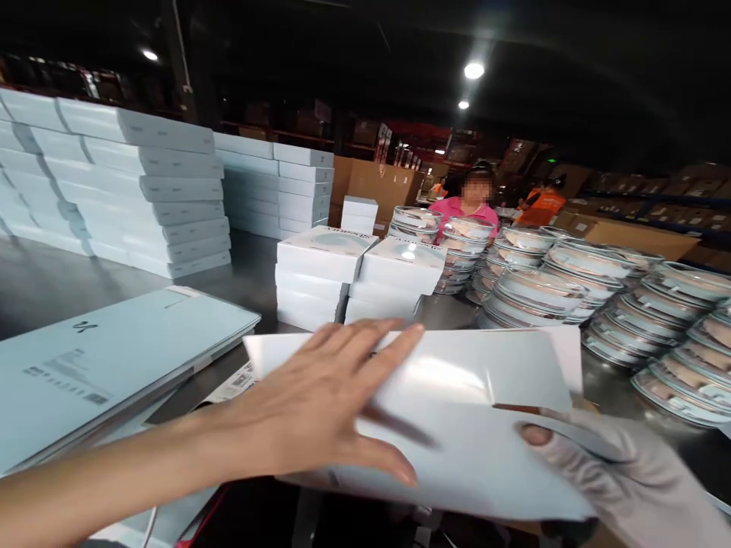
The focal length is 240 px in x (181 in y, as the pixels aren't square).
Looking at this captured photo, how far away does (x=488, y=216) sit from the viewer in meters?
1.323

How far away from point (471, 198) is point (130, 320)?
131.4cm

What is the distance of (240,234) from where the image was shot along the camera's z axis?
1208 mm

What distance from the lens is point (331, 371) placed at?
0.555 feet

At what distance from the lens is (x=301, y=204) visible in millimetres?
991

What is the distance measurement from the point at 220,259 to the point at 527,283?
33.78 inches

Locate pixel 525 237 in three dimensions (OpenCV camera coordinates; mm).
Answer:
(438, -130, 622)

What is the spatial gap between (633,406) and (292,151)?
1355mm

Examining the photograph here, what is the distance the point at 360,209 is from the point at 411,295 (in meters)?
0.694

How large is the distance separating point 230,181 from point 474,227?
977mm

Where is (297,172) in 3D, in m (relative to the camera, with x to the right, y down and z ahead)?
(-0.240, -0.485, 0.905)

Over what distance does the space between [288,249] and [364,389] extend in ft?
1.072

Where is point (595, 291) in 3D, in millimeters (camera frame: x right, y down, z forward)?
(506, 52, 483)

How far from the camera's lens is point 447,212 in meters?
1.339

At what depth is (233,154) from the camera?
3.060 ft

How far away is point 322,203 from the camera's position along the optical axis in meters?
1.036

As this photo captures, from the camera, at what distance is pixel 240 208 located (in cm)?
112.3

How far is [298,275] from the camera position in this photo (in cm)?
45.7
